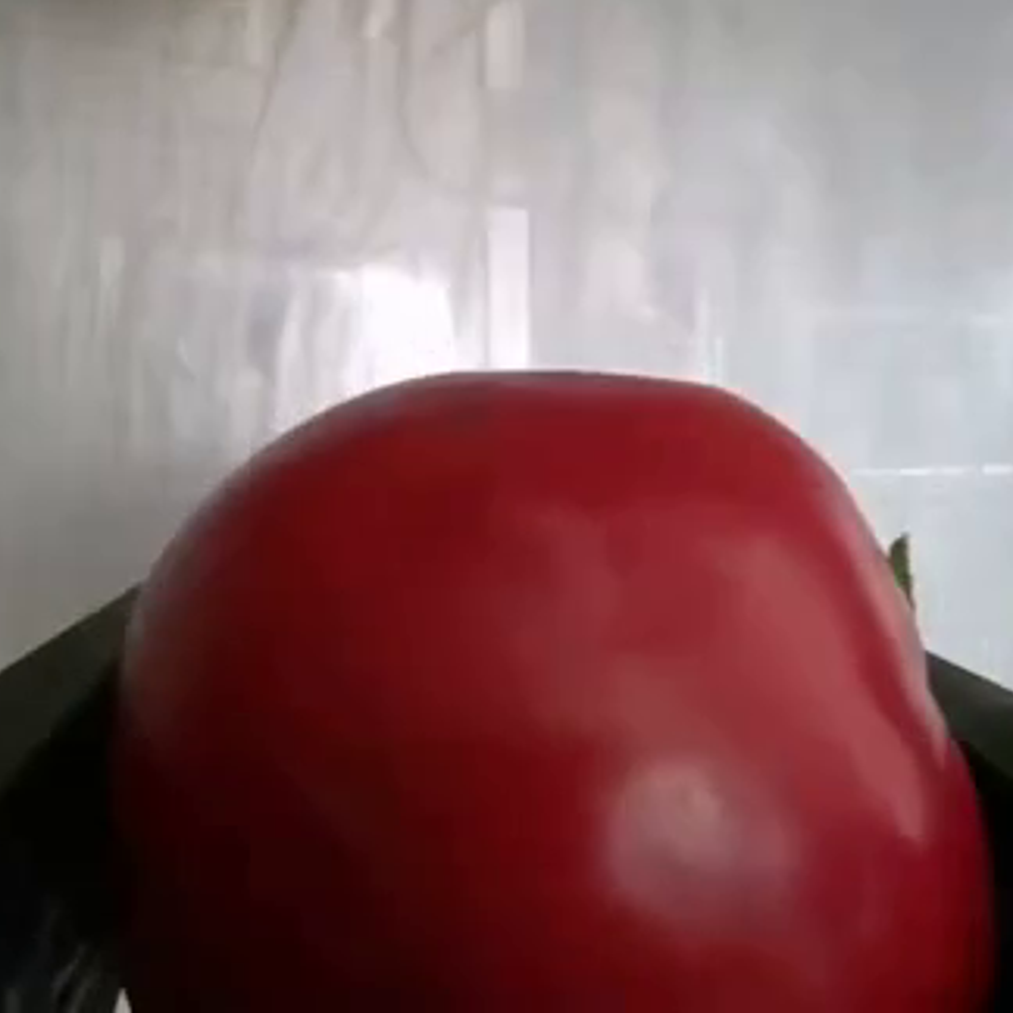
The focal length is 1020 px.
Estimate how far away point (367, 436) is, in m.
0.071
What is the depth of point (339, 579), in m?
0.064
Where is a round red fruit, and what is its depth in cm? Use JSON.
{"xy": [554, 705], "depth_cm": 5.9}
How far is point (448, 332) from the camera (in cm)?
17.1
